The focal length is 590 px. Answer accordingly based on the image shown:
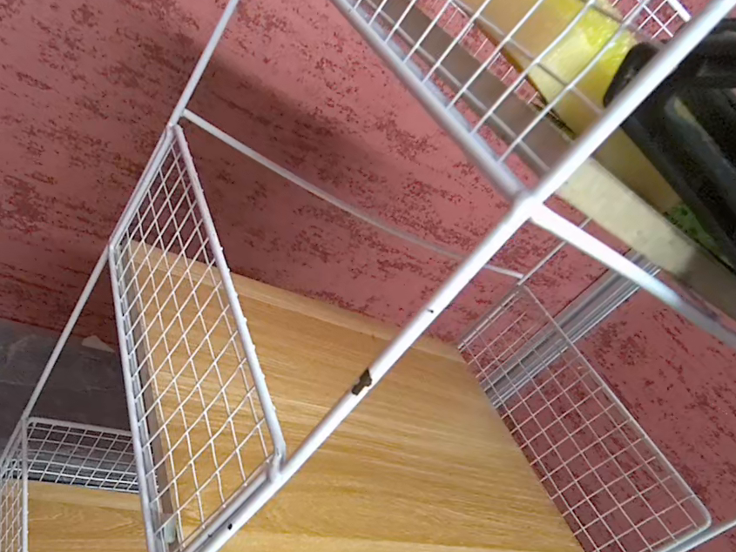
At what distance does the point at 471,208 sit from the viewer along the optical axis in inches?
28.48

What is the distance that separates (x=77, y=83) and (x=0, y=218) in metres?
0.140

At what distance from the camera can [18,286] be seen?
52.5cm

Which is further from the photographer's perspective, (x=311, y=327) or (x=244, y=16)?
(x=244, y=16)

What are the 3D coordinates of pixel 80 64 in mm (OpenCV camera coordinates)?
(-220, -153, 434)

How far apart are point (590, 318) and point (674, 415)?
16.0 cm

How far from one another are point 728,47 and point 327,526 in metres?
0.202

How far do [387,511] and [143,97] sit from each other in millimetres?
360

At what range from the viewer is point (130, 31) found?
17.26 inches

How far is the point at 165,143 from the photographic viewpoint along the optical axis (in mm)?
296

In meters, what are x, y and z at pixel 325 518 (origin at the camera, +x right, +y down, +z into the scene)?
(-0.020, 0.103, 0.262)

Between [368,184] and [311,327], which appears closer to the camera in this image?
[311,327]

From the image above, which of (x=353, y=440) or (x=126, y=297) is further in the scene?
(x=353, y=440)

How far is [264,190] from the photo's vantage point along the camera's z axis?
0.583 metres

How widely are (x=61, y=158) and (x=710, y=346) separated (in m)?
0.787

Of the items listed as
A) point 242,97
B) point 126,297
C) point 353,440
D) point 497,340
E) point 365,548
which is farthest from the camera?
point 497,340

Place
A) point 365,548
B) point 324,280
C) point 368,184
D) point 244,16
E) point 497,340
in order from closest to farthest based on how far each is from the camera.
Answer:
point 365,548
point 244,16
point 368,184
point 324,280
point 497,340

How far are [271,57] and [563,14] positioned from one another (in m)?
0.369

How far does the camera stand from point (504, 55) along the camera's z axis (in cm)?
18.2

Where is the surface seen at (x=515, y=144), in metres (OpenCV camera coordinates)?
(0.030, -0.026, 0.149)

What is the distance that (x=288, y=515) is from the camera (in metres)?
0.248

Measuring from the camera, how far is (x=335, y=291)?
2.363ft

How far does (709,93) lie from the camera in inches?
8.31
